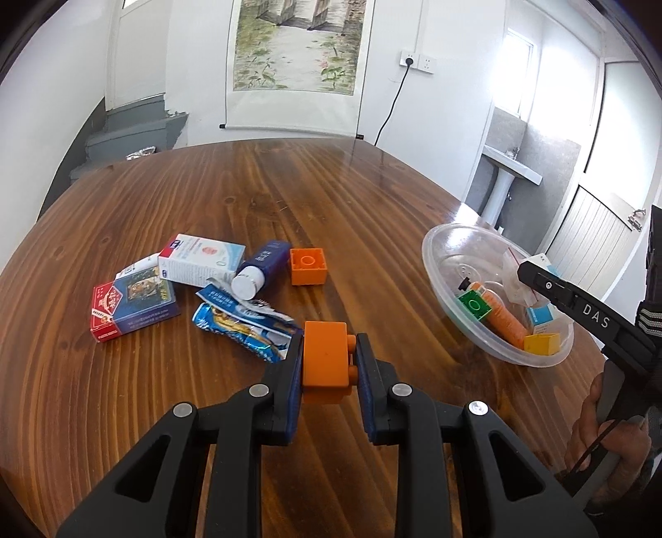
The 3D distance between the orange toy brick at <325, 362> and the bowl at <455, 248> comes to 275 millimetres.
From the lens, the orange toy brick at <325, 362> is about 100 millimetres away.
The range from the camera to point <211, 227> is 291 millimetres.
The distance between the lens and the white cap at <248, 283> is 182 millimetres.
When the blue snack wrapper at <244, 326> and point <140, 259> are compared by camera distance, the farther is point <140, 259>.
As far as I can tell, the white-and-blue box at <203, 258> is 202 millimetres from the camera.
Of point <384, 323> and the wooden table at <289, 198>, the camera is farther from the wooden table at <289, 198>.
